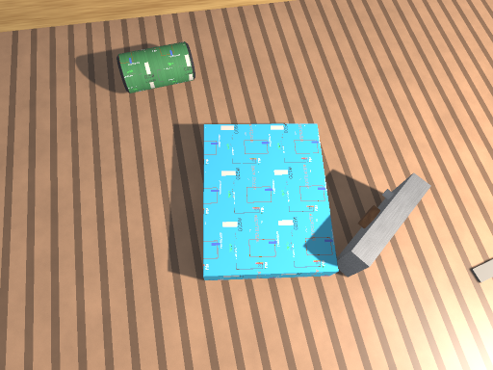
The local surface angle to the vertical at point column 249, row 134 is 90°.
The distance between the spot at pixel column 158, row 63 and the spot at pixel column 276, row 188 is 28.8 centimetres.
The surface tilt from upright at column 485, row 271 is 90°.
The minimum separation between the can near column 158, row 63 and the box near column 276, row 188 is 10.5 centimetres.
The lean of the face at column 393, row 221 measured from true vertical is 90°.
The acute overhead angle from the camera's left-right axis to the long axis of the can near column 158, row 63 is 17°.
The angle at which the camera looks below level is 67°.
